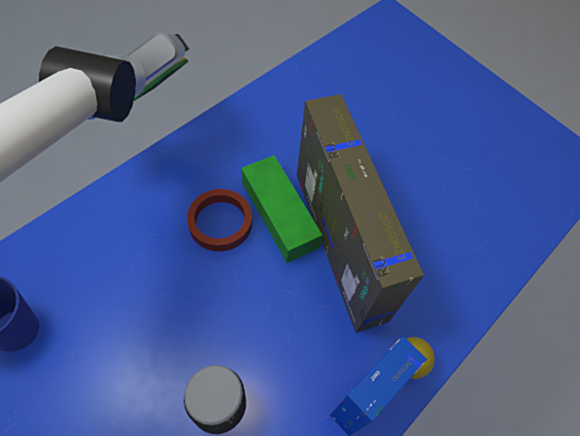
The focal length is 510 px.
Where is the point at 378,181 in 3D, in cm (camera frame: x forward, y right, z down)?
(64.5, 11.4, -4.7)

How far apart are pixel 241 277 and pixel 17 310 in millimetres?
287

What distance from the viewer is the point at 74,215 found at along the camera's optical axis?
0.817 metres

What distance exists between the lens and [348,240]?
66.5 centimetres

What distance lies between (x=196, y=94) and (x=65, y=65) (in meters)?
1.497

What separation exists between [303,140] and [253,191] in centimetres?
11.5

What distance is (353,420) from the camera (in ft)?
1.980

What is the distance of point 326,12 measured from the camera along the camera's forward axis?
7.207 feet

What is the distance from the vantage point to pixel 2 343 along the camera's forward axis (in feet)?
2.179

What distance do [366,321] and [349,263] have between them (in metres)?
0.088

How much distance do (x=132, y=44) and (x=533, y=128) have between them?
1.617 m

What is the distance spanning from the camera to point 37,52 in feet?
6.542

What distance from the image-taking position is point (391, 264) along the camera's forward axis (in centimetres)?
59.2

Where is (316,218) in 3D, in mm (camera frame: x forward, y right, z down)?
(809, 42, 1)

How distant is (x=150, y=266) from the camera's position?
784 mm

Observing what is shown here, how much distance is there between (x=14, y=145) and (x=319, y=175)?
1.343 feet

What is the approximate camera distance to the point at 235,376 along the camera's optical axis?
62.1 centimetres

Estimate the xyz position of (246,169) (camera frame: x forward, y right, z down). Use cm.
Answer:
(81.4, -6.8, -7.6)
